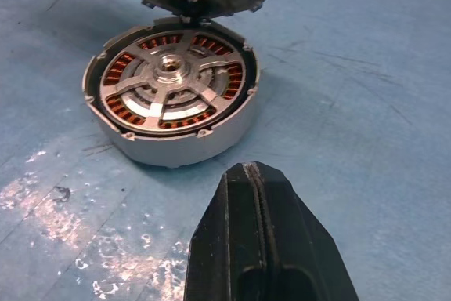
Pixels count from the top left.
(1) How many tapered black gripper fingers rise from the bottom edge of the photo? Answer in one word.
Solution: One
(2) What depth would a depth sensor at the camera report for the spoked rotor at [170, 82] in cm? Roughly is fine. Number only.
Solution: 17
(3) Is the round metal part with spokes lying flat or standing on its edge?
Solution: It is lying flat with its spoked face upward.
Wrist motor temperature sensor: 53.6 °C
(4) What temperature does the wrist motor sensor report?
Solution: 53.6 °C
(5) Would a ruler show the motor housing at [168, 150] as wider than 6 centimetres? Return a boolean.
Solution: True
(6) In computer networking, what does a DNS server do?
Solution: It translates domain names into IP addresses.
(7) What's the depth to the motor housing at [168, 150] in cm? Roughly is fine. Number only.
Solution: 15
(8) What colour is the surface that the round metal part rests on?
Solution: Blue
